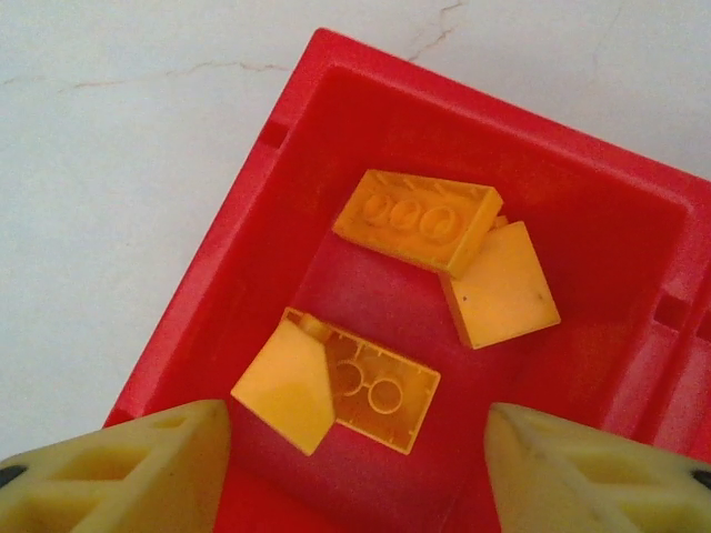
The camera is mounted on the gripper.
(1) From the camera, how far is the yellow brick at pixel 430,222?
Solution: 15.6 centimetres.
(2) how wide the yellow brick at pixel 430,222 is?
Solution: 3.1 centimetres.
